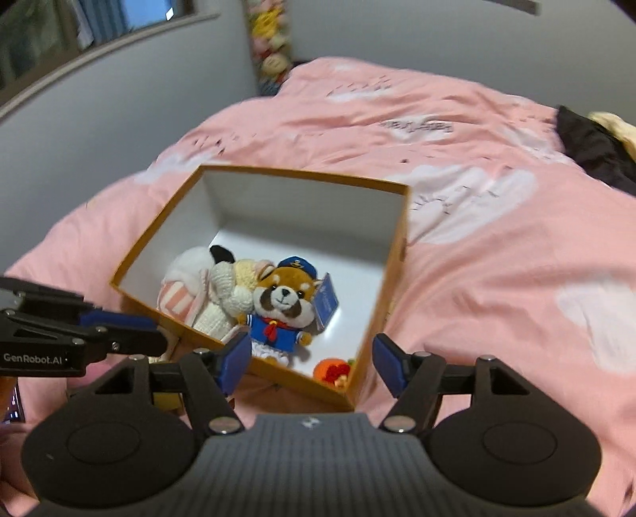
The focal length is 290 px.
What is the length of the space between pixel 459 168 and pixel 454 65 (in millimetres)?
1566

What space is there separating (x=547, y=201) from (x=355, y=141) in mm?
410

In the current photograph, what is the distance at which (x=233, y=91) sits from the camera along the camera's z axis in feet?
5.454

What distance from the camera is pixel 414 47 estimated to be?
137.0 cm

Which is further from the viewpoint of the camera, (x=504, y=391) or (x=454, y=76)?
(x=454, y=76)

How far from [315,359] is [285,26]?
2057mm

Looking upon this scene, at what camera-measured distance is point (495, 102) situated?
609mm

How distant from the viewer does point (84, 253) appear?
304 mm

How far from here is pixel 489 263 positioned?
10.22 inches

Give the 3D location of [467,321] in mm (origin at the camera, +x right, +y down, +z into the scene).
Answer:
(139, 48, 240)

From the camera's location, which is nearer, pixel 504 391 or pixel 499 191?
pixel 504 391

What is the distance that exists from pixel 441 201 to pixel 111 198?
502 mm

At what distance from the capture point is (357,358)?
0.203 metres

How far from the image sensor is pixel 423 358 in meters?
0.096

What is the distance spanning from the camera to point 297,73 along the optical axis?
0.909 m

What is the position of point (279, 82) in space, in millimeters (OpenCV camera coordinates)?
(-232, -1265, 1738)

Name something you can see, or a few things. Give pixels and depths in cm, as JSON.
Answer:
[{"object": "orange cardboard box", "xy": [294, 372], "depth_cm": 20.4}, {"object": "pink bed", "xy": [497, 247], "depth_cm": 26.3}, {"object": "orange crocheted fruit", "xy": [333, 371], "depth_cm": 27.7}, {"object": "sailor-dressed red panda plush", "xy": [284, 306], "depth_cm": 29.3}]

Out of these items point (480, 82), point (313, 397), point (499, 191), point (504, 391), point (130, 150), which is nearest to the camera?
point (504, 391)
